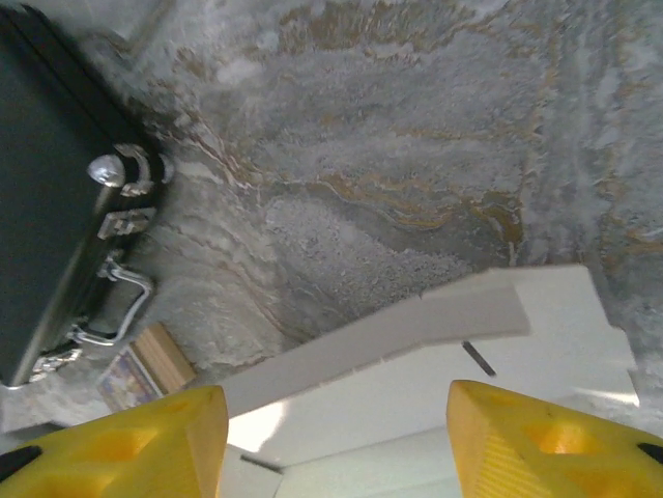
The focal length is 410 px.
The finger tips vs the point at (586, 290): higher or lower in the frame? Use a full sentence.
The finger tips are lower in the frame.
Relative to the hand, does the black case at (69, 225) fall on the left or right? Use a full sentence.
Compared with the jaws, the black case at (69, 225) is off to the left.
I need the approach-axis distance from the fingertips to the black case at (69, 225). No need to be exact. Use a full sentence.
The remaining forward travel before the fingers are even with the black case at (69, 225) is 8 in.
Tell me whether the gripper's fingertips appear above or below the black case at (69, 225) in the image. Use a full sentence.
In the image, the gripper's fingertips are below the black case at (69, 225).
